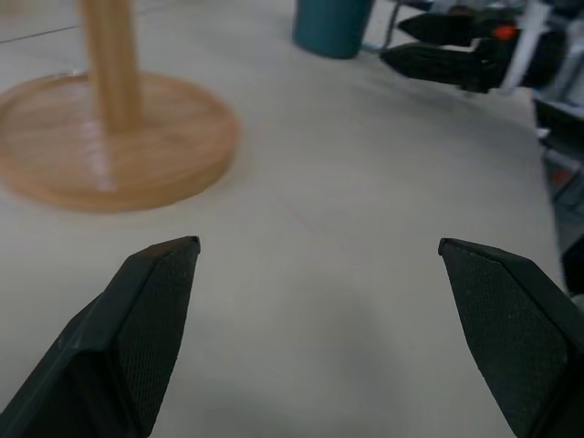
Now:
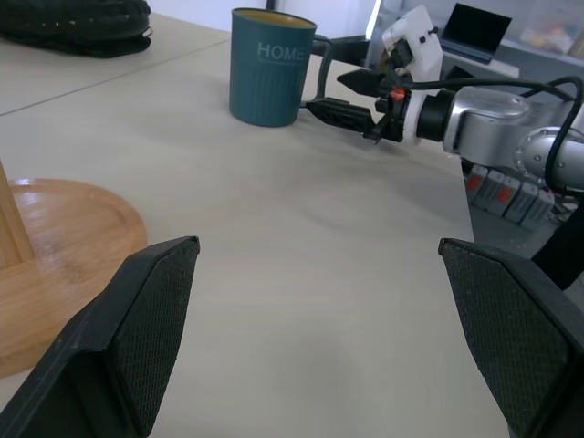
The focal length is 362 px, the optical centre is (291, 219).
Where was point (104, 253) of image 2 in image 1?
[198, 133]
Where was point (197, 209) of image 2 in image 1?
[276, 115]
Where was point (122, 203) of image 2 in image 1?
[211, 97]
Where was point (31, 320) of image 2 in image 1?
[141, 173]
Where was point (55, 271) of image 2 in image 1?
[157, 141]
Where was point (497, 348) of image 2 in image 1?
on the gripper
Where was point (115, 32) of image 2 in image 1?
out of view
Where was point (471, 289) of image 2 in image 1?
on the gripper
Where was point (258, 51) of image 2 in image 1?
out of view
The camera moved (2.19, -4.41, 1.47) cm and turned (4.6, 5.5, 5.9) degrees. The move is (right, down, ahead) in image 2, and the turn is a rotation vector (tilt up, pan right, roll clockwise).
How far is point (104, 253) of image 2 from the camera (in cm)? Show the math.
Match in image 1: (198, 133)
Lens distortion: small
With the camera's turn undone = (198, 133) rotated by (-4.6, -5.5, -5.9) degrees = (155, 173)
Disparity in y = 173 − 253 = -80 px
Pixels from centre = 173 − 219 = -46 px
Depth = (focal length × move down − pixels from centre × move ahead) ÷ disparity = (362 × (-4.41) − (-46) × 1.47) ÷ (-80) = (-1596.42 − (-67.62)) ÷ (-80) = -1528.8 ÷ (-80) = 19.1 cm
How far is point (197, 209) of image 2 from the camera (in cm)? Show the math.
Match in image 1: (276, 115)
Lens distortion: small
With the camera's turn undone = (276, 115) rotated by (-4.6, -5.5, -5.9) degrees = (233, 149)
Disparity in y = 149 − 209 = -60 px
Pixels from centre = 149 − 219 = -70 px
Depth = (focal length × move down − pixels from centre × move ahead) ÷ disparity = (362 × (-4.41) − (-70) × 1.47) ÷ (-60) = (-1596.42 − (-102.9)) ÷ (-60) = -1493.52 ÷ (-60) = 24.9 cm
